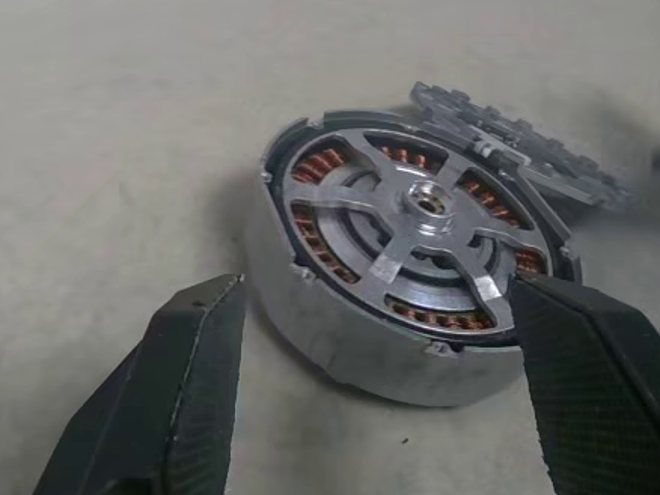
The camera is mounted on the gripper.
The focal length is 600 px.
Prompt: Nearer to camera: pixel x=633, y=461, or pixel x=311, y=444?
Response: pixel x=633, y=461

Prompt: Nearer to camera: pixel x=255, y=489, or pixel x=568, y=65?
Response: pixel x=255, y=489

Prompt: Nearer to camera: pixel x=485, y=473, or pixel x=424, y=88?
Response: pixel x=485, y=473

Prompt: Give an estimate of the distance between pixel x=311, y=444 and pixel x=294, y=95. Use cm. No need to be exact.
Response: approx. 13 cm

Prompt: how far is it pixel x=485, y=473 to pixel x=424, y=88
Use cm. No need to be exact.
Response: approx. 13 cm

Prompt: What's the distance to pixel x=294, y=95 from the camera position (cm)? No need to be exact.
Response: approx. 21 cm

